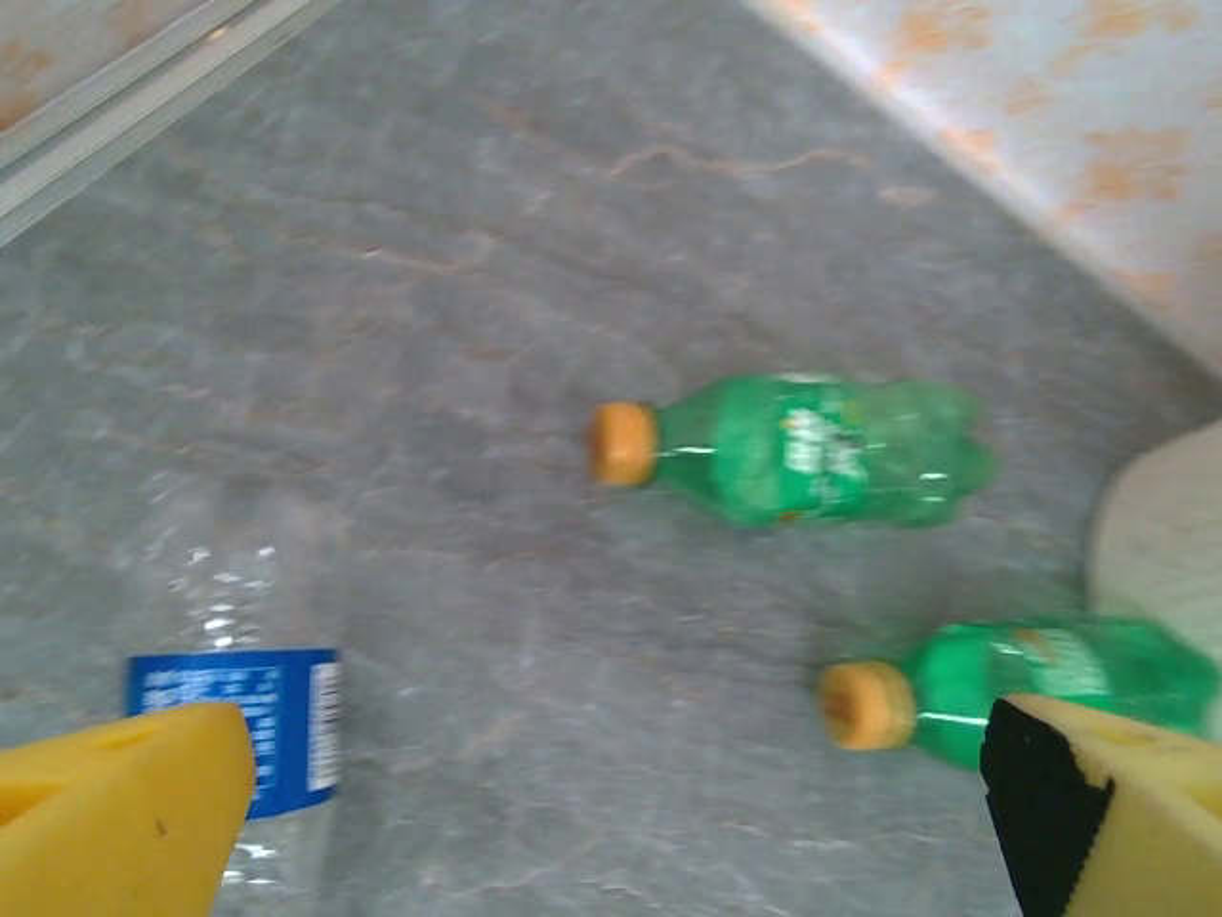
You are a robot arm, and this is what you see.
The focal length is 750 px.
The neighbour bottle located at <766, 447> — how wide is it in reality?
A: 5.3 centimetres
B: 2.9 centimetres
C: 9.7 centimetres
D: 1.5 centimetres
A
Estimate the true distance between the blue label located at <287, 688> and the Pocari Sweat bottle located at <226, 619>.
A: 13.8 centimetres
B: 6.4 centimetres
B
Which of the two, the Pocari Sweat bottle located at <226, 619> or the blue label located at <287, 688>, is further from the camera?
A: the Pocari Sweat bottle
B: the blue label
A
